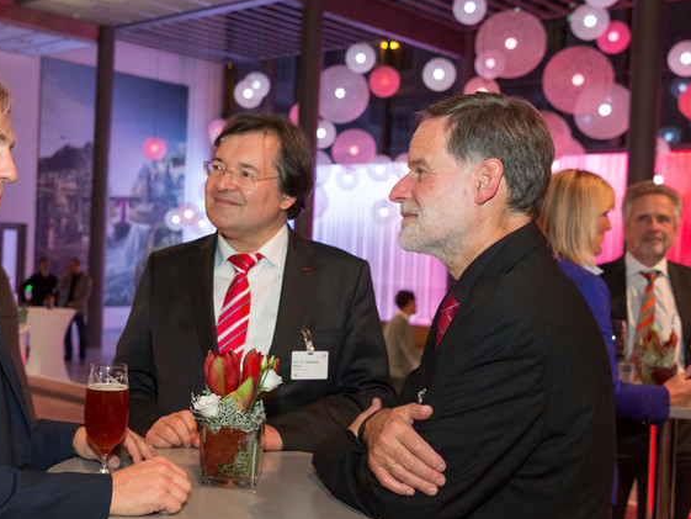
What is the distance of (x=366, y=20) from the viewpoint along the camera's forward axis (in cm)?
1140

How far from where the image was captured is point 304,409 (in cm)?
218

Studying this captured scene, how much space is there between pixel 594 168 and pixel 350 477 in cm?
1354

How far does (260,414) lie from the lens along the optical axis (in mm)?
1646

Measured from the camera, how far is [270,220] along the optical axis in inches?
93.2

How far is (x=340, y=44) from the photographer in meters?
14.3

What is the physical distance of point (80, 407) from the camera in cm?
821

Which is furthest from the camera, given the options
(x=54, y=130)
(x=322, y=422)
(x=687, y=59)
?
(x=54, y=130)

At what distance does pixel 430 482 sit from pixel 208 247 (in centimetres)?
120

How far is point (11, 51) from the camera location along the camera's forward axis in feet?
46.8

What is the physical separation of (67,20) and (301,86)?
16.5ft

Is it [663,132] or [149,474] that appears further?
[663,132]

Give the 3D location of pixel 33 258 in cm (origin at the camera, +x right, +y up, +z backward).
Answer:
(-538, 2, -1463)

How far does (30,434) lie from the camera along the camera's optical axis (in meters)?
1.64

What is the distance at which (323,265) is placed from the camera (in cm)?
239

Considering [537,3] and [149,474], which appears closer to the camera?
[149,474]

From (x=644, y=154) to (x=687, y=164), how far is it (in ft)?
20.9

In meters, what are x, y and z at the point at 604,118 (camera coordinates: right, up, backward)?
(2.19, 1.20, -7.74)

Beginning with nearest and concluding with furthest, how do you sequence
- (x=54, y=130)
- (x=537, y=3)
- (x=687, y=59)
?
1. (x=687, y=59)
2. (x=537, y=3)
3. (x=54, y=130)

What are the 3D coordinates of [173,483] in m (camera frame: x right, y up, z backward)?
(-0.29, -0.37, -1.43)

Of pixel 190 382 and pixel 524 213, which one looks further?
pixel 190 382

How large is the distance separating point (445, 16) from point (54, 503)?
476 inches

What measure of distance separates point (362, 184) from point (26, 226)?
20.5 ft
